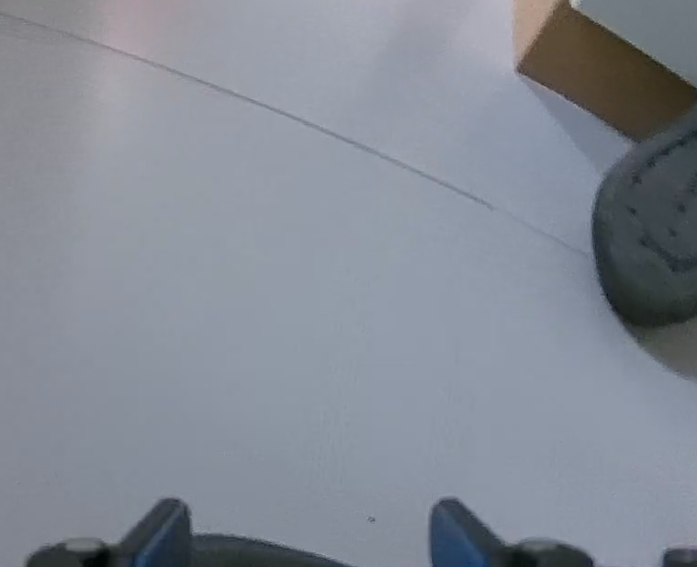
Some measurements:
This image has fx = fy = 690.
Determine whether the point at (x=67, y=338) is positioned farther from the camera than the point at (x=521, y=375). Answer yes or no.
no
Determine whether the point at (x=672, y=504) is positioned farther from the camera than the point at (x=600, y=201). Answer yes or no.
no
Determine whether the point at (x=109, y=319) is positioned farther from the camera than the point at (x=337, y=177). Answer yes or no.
no
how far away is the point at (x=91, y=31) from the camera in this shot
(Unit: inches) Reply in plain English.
Estimated at 17.4 inches.
